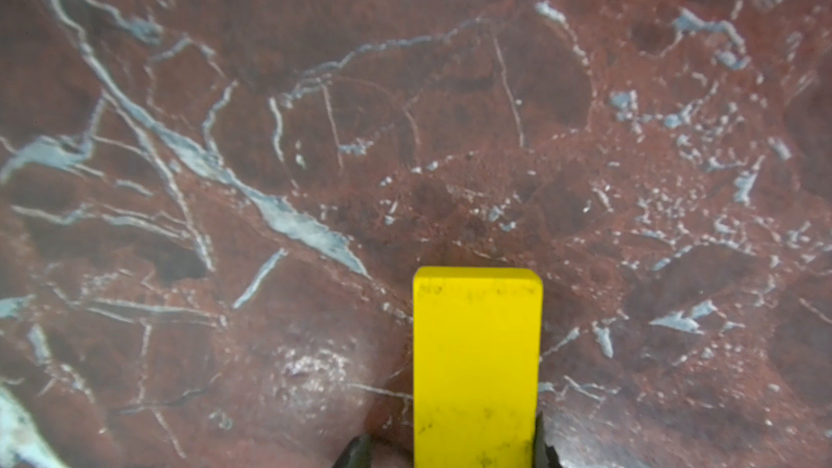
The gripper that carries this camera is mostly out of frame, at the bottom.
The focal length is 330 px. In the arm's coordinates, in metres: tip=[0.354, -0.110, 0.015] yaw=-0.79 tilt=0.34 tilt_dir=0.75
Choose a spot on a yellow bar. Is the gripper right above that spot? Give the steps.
Yellow bar: at (478, 309)
Going straight down, the gripper lands at: (444, 449)
Offset right in the image ≈ 0.008 m
Offset up in the image ≈ 0.042 m
Image right, in the arm's axes = (cos(yaw), sin(yaw)) = (cos(-0.79), sin(-0.79)) = (0.704, -0.710)
Image up, in the arm's axes = (-sin(yaw), cos(yaw)) = (0.710, 0.704)
Move = offset right × image right + offset up × image up = 0.008 × (0.704, -0.710) + 0.042 × (0.710, 0.704) = (0.035, 0.024) m
Target = tip + move = (0.354, -0.110) + (0.035, 0.024) = (0.389, -0.086) m
Distance to move = √(0.035² + 0.024²) = 0.042 m
Lined up (within 0.02 m)? 0.042 ≥ 0.02, so no
